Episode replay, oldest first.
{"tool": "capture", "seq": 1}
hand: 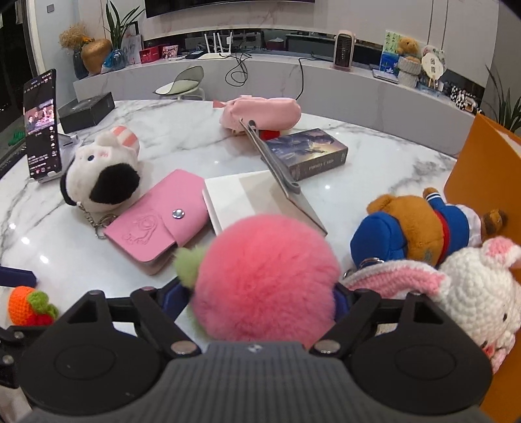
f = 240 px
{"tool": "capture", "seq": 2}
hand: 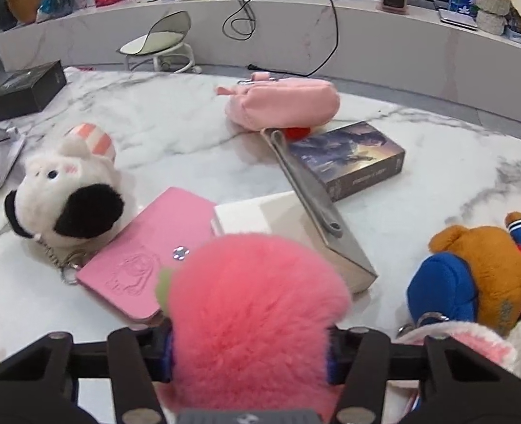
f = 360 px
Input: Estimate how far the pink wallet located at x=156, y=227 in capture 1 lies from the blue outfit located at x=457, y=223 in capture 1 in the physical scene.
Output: approx. 24.4 centimeters
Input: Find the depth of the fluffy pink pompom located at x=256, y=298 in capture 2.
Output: approx. 10.2 centimeters
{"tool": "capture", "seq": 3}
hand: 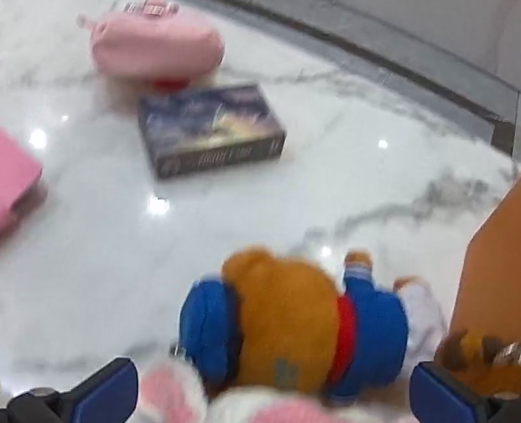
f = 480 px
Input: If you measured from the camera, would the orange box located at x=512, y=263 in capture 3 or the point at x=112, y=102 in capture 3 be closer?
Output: the orange box located at x=512, y=263 in capture 3
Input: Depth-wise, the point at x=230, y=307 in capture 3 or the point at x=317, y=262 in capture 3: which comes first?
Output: the point at x=230, y=307 in capture 3
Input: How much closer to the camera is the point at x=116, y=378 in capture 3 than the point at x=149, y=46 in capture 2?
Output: 114.2 centimeters
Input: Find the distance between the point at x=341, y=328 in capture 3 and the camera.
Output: approx. 20.7 centimeters
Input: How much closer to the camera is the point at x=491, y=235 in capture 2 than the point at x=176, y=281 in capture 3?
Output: 9.2 centimeters
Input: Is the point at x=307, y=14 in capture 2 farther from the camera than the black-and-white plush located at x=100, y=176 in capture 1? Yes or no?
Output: yes
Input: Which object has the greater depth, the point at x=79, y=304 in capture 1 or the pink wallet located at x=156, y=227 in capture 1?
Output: the pink wallet located at x=156, y=227 in capture 1
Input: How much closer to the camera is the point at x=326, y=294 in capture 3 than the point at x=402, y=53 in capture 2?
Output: 99.8 centimeters
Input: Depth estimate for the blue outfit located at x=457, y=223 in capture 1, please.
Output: approx. 14.4 centimeters
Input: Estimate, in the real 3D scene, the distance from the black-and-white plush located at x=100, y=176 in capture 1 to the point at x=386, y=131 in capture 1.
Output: approx. 143.3 centimeters
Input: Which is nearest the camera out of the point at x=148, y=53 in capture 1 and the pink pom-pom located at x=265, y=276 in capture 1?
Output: the pink pom-pom located at x=265, y=276 in capture 1
